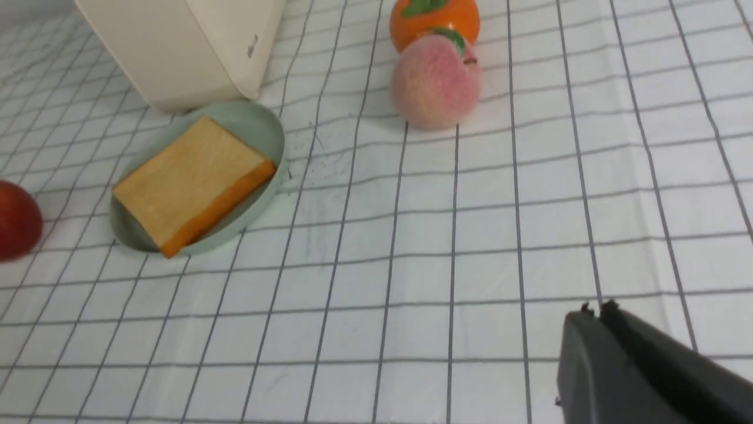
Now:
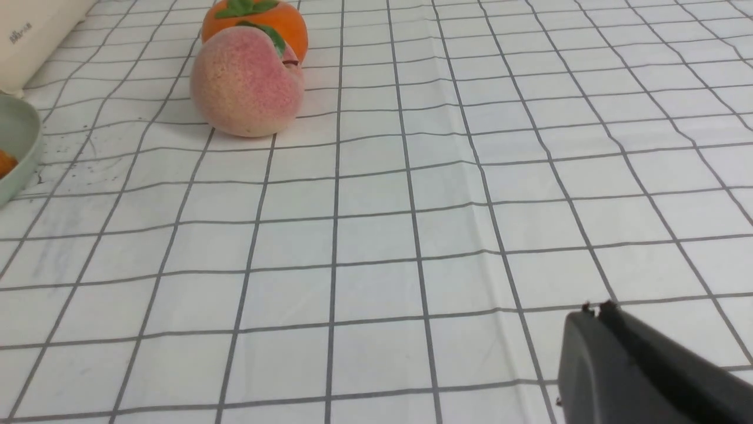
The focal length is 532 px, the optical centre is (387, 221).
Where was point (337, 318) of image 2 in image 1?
[526, 296]
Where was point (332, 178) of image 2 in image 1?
[510, 165]
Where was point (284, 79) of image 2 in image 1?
[467, 81]
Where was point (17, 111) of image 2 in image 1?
[260, 117]
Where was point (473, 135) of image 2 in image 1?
[641, 112]
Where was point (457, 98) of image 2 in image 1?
[624, 67]
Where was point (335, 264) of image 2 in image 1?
[520, 248]
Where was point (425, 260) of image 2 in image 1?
[596, 246]
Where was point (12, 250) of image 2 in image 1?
[286, 236]
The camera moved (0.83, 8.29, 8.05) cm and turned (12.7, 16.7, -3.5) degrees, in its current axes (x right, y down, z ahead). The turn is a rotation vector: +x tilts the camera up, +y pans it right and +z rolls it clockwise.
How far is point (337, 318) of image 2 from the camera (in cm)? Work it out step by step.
Same point in image 1: (526, 296)
Lens distortion: small
With the camera's turn undone = (526, 296) rotated by (-12.7, -16.7, 3.5) degrees = (362, 422)
Disparity in y = 422 - 318 = 104 px
Pixels from centre = 422 - 221 = 201 px
Depth = (focal length * move down - pixels from centre * move ahead) / disparity = (532 * 8.29 - 201 * 8.05) / 104 = (4410.28 - 1618.05) / 104 = 2792.23 / 104 = 26.8 cm
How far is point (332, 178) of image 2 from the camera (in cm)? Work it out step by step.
Same point in image 1: (510, 165)
Lens distortion: small
With the camera's turn undone = (510, 165) rotated by (-12.7, -16.7, 3.5) degrees = (352, 287)
Disparity in y = 287 - 178 = 109 px
Pixels from centre = 287 - 221 = 66 px
Depth = (focal length * move down - pixels from centre * move ahead) / disparity = (532 * 8.29 - 66 * 8.05) / 109 = (4410.28 - 531.3) / 109 = 3878.98 / 109 = 35.6 cm
